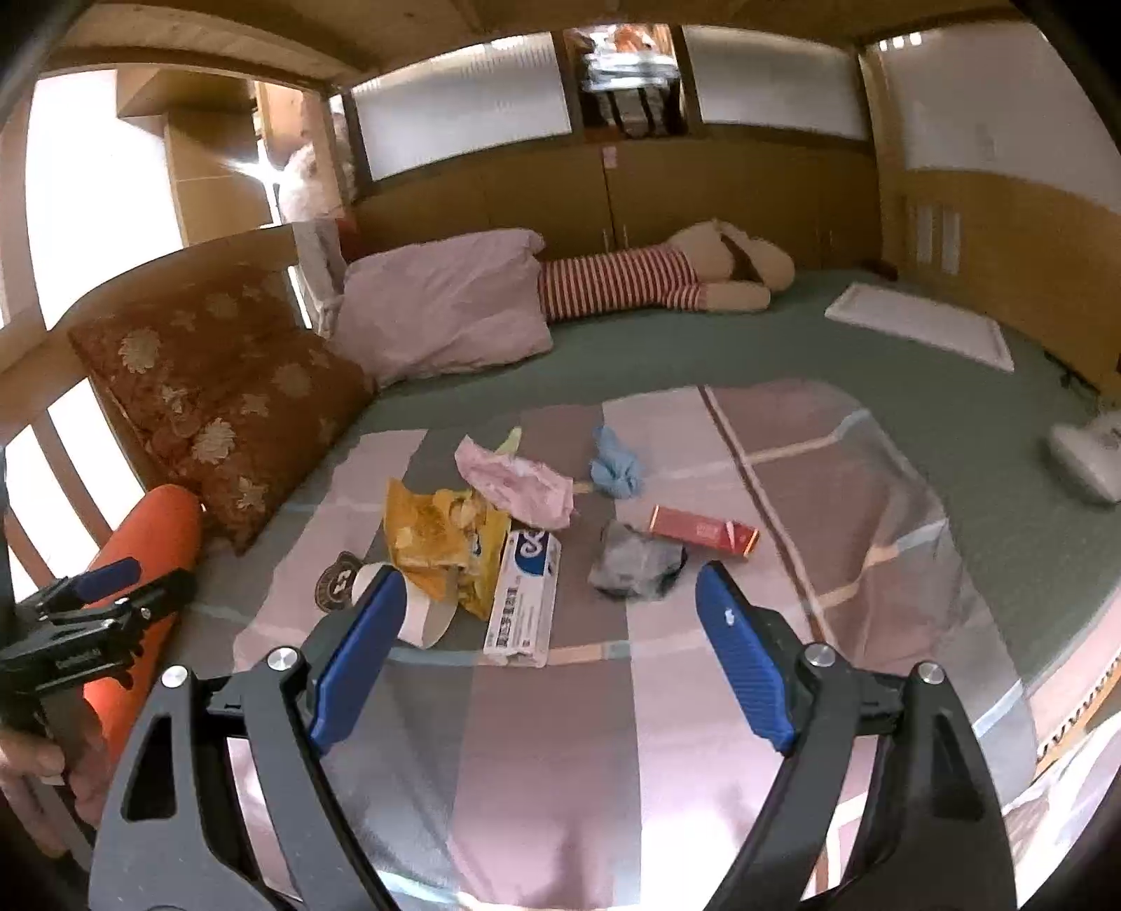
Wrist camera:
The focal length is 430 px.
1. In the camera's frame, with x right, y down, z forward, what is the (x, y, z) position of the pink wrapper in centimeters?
[-3.8, 2.6, 40.8]
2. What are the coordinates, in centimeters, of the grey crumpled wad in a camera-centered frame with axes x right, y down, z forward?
[6.2, 8.5, 32.7]
